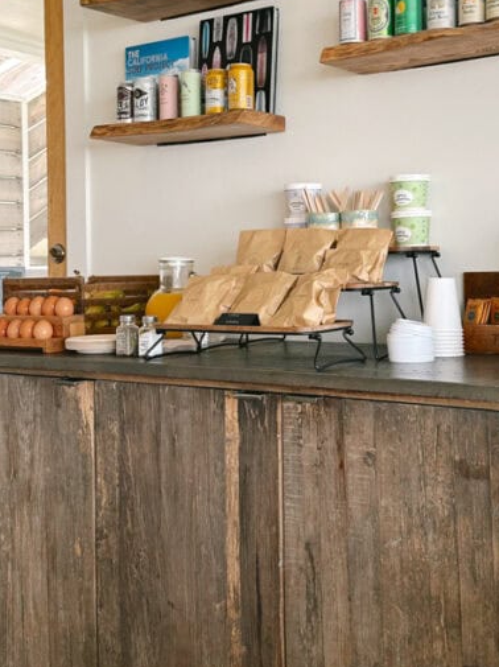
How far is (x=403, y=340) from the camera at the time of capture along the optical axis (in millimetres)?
1967

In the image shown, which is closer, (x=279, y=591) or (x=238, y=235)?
(x=279, y=591)

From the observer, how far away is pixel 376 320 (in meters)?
2.45

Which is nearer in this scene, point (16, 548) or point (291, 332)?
point (291, 332)

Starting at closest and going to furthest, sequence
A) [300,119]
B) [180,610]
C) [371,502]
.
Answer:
1. [371,502]
2. [180,610]
3. [300,119]

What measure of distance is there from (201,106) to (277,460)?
1164 mm

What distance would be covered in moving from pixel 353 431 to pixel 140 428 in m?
0.56

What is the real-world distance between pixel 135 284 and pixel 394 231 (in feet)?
2.56

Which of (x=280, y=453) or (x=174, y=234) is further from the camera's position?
(x=174, y=234)

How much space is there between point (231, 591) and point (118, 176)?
4.79 ft

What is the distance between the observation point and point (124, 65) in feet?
9.68

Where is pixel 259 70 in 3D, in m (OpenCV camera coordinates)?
(0.03, -0.71, 2.58)

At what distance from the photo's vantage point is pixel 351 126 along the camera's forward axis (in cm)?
245

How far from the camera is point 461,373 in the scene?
1.80m

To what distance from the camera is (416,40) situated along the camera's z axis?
6.94ft

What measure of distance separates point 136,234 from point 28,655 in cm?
120

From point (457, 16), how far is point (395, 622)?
1.28 metres

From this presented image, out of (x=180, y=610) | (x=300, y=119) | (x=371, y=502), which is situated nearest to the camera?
(x=371, y=502)

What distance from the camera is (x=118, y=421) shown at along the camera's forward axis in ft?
7.25

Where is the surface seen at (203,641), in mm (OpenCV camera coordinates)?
(-90, 629, 2087)

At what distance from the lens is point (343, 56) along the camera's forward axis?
88.4 inches

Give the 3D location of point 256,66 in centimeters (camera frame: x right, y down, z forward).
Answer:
(2, -72, 259)

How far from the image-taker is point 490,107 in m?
2.19
